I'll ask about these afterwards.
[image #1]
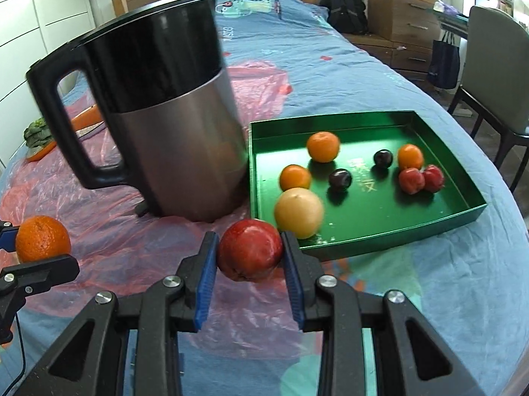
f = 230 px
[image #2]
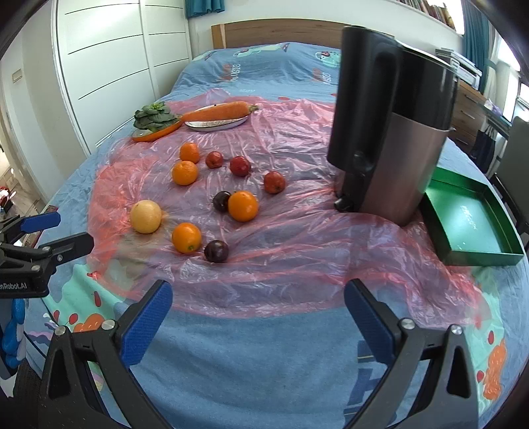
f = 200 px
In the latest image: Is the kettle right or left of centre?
right
